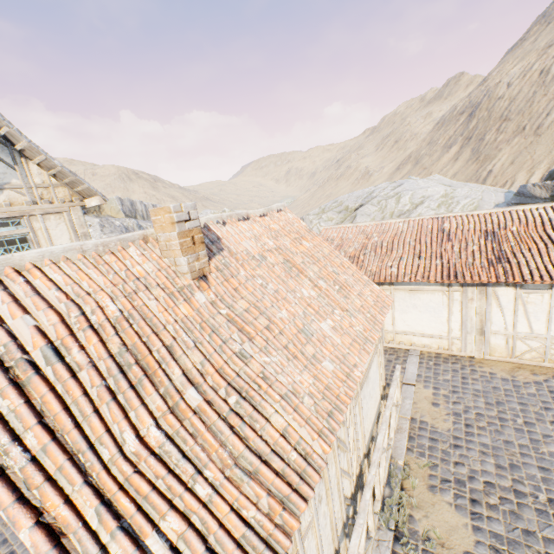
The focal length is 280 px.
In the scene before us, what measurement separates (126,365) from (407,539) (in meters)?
5.79

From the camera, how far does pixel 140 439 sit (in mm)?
2666

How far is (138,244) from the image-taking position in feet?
14.7

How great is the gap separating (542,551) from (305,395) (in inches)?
192

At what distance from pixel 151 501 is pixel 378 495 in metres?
4.95

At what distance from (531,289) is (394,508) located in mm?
7172

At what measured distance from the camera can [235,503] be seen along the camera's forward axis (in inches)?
107

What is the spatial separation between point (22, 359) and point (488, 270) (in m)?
10.3

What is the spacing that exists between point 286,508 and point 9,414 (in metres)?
2.74

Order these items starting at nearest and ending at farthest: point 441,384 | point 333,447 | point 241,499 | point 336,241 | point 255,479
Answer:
point 241,499, point 255,479, point 333,447, point 441,384, point 336,241

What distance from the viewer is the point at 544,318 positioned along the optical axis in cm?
819

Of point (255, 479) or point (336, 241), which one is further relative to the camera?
point (336, 241)

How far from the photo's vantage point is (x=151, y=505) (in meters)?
2.40

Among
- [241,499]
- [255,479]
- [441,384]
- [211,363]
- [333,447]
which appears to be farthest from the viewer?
[441,384]

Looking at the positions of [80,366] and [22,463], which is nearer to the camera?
[22,463]

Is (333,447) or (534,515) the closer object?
(333,447)

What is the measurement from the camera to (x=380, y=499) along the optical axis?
5469mm

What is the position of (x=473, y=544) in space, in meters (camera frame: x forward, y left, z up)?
(4.78, -3.40, -4.61)

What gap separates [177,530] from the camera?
7.75 ft

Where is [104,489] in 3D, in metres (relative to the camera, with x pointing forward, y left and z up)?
(2.35, 1.46, -1.80)

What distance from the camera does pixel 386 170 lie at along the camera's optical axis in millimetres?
71812

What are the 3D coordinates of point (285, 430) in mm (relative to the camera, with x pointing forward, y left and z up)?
(3535, -105, -1961)

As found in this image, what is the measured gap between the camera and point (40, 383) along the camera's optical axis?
257 cm
